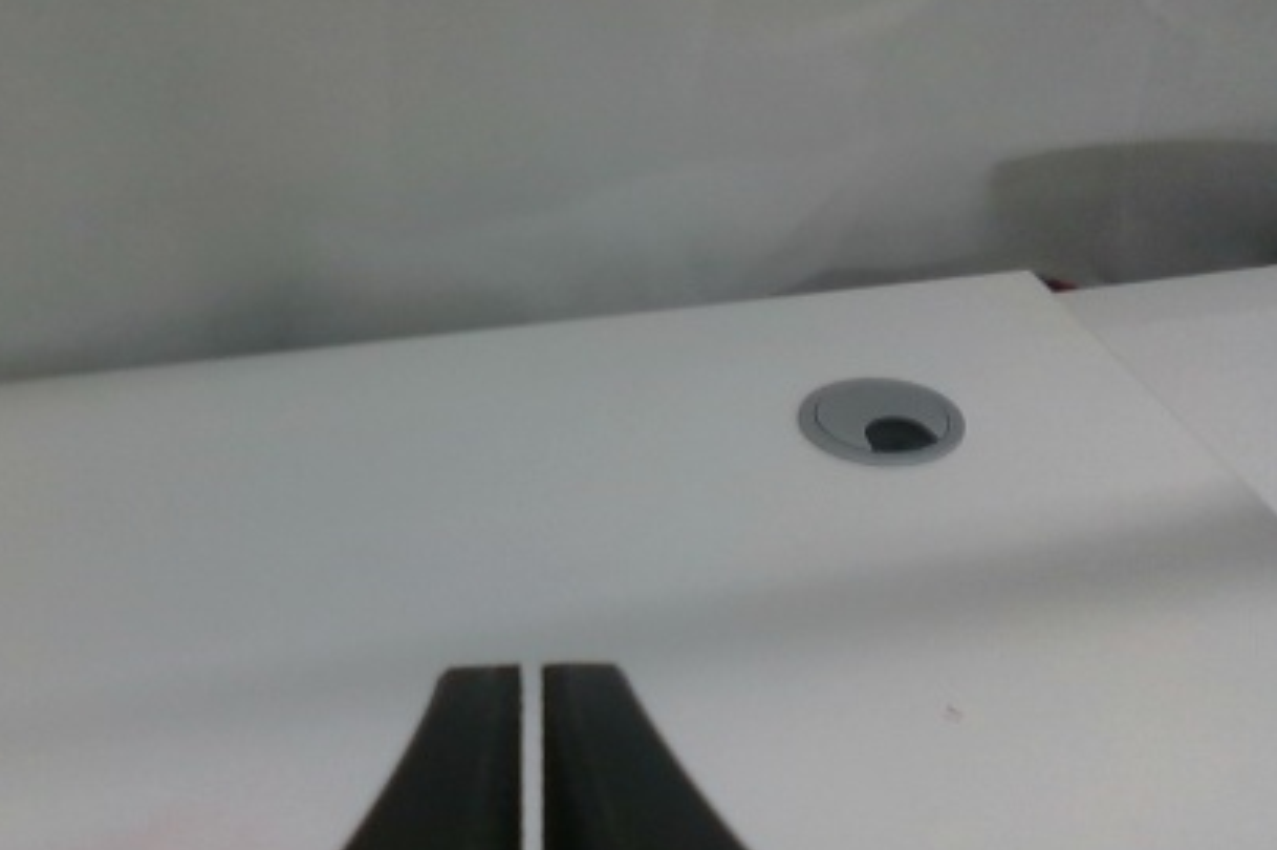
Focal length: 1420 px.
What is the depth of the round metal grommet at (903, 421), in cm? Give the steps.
Real size ≈ 5.9 cm
Edges: (800, 421), (964, 421)
Size in the image = 964 − 800 = 164 px
Distance = focal length × real size / size in the image = 1420 × 5.9 / 164 = 51.1 cm
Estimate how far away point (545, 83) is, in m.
0.574
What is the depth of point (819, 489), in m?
0.483
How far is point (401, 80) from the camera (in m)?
0.559
